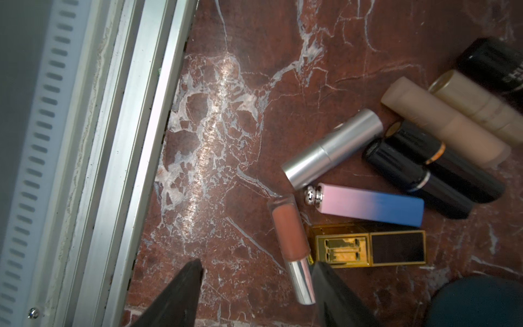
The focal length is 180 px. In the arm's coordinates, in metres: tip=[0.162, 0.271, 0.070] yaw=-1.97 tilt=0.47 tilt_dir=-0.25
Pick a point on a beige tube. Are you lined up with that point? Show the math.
Beige tube: pixel (406, 98)
Spot straight below the gripper: (262, 226)
Gap right in the image ≈ 0.104 m
Gap up in the image ≈ 0.096 m
Image right, in the arm's axes = (cos(yaw), sin(yaw)) = (cos(-1.97), sin(-1.97)) = (-0.389, -0.921)
Image up, in the arm's axes = (-sin(yaw), cos(yaw)) = (0.921, -0.389)
Move = gap right * image right + gap up * image up = 0.104 * (-0.389, -0.921) + 0.096 * (0.921, -0.389) = (0.048, -0.133) m
New position = tip + move = (0.162, 0.271) + (0.048, -0.133) = (0.210, 0.138) m
Length of the move = sqrt(0.048^2 + (-0.133)^2) = 0.141 m
Lined up (within 0.02 m)? 0.141 >= 0.02, so no
